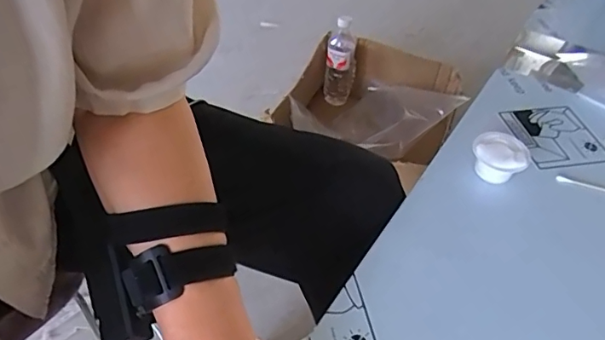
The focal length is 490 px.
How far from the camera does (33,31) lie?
0.22m

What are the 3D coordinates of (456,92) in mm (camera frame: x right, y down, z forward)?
(358, -181, 1152)

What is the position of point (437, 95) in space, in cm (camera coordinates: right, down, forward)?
(31.8, -17.7, 116.3)

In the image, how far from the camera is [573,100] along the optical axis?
59.0 cm

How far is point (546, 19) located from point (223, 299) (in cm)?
67.8

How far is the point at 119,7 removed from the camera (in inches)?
10.13

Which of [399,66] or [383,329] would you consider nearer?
[383,329]

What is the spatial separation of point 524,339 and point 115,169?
328 millimetres

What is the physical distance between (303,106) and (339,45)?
217mm

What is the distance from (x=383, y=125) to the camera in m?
1.18

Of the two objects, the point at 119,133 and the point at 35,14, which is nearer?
the point at 35,14

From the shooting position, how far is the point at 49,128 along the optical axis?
25.2cm

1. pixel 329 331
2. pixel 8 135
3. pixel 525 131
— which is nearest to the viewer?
pixel 8 135

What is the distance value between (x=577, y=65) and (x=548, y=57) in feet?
0.14

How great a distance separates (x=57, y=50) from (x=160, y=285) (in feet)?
0.49

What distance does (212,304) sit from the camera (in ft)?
1.01

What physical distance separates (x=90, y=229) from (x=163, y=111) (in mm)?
107

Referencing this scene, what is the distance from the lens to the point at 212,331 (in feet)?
0.99

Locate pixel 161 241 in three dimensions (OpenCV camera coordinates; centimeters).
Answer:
(-8.9, 4.5, 30.8)

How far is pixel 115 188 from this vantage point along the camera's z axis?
0.32 m

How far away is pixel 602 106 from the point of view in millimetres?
572

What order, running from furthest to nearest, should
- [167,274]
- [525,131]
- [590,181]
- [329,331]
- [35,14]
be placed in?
[525,131] → [590,181] → [329,331] → [167,274] → [35,14]
